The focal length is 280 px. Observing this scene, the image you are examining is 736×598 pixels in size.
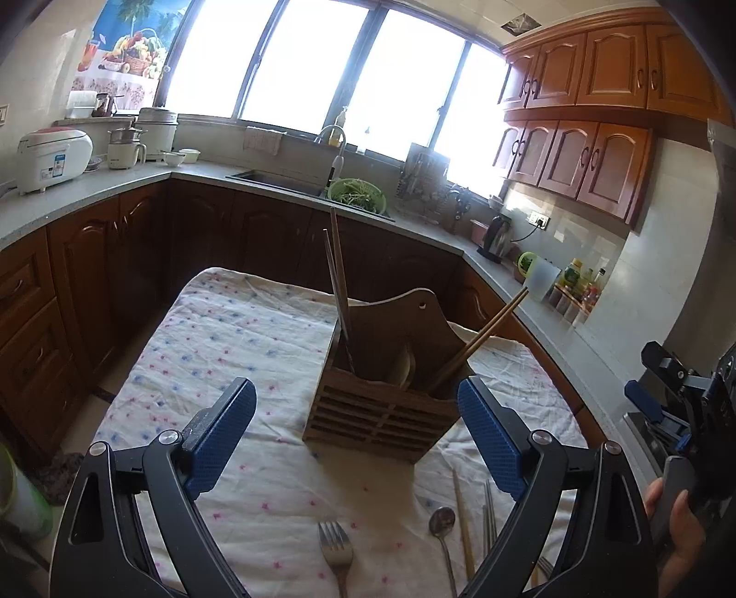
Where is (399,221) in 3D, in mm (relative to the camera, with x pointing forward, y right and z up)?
(1302, 213, 381)

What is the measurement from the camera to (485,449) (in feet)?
0.264

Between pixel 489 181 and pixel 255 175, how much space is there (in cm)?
158.8

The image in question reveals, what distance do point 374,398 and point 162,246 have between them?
1392 mm

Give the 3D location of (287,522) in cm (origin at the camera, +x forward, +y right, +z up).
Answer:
(19.7, -6.1, -20.1)

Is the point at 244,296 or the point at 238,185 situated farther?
the point at 238,185

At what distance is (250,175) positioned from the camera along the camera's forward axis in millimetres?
1357

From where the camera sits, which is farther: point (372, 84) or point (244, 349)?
point (372, 84)

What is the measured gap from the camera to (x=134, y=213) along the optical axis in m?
0.837

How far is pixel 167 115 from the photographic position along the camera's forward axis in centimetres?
103.9

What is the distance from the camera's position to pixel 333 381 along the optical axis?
24.0 cm

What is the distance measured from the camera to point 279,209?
3.731 feet

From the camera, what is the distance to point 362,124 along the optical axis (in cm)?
151.9

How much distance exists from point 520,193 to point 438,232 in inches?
33.50

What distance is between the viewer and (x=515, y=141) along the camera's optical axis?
130.8 centimetres

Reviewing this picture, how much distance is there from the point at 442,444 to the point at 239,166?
1733 mm

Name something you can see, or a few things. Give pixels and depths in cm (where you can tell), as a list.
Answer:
- wooden chopstick (462, 528): 22.5 cm
- rice cooker (50, 156)
- cloth-covered table (229, 331): 39.5 cm
- fork (338, 552)
- wooden utensil holder (386, 405): 25.0 cm
- green colander (356, 193): 138.8 cm

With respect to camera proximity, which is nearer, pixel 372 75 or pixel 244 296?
pixel 244 296
